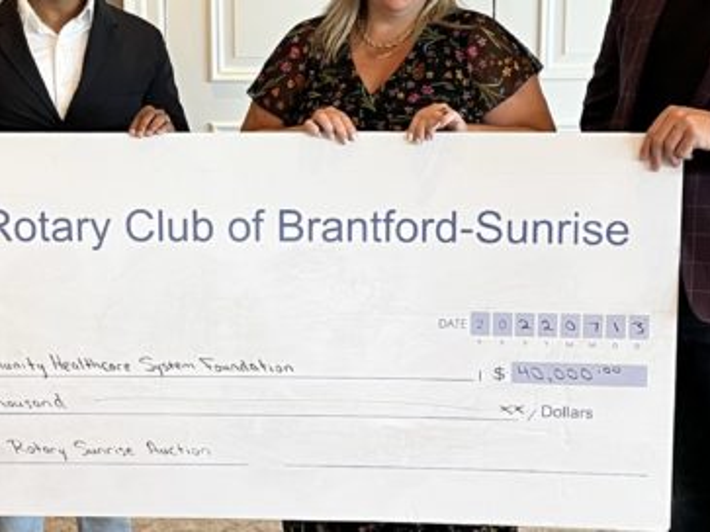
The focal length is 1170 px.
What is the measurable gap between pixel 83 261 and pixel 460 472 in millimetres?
684

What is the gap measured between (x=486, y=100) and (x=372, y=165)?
0.21 m

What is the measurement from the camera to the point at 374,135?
1.77 meters

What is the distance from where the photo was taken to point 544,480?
1.88 metres

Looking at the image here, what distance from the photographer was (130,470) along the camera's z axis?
1893 millimetres

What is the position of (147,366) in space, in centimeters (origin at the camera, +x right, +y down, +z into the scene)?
(-33, 16, 185)

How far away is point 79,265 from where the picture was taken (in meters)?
1.81

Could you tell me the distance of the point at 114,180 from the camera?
1.80 metres

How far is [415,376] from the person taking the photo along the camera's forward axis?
184 cm

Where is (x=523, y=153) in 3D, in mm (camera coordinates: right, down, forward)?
(249, -167, 1762)

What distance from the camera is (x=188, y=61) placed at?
2.86 meters

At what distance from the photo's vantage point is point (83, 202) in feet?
5.91

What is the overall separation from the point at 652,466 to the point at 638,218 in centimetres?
40

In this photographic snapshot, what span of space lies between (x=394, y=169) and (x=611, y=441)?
0.55 metres

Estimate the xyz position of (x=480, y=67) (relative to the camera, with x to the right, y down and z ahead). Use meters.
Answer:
(0.19, -0.31, 1.82)

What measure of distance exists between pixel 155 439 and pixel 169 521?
3.34ft

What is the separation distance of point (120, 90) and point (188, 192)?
13.9 inches

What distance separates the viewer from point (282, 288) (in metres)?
1.82
